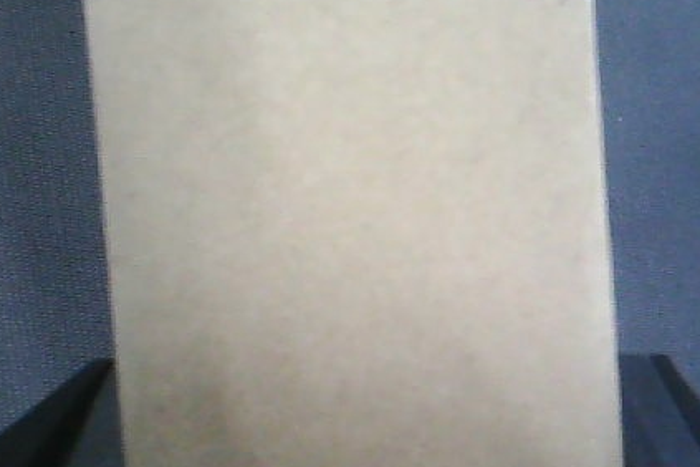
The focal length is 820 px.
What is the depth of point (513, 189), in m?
0.078
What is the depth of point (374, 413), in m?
0.075
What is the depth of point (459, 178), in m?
0.077
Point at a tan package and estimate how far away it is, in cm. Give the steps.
Location: (340, 10)
Opposite edges: (108, 228), (604, 196)
Apparent size = √((604 − 108)² + (228 − 196)²) = 497 px
Actual size ≈ 4.7 cm
Distance from the camera = focal length × actual size / apparent size = 820 × 4.7 / 497 = 7.8 cm
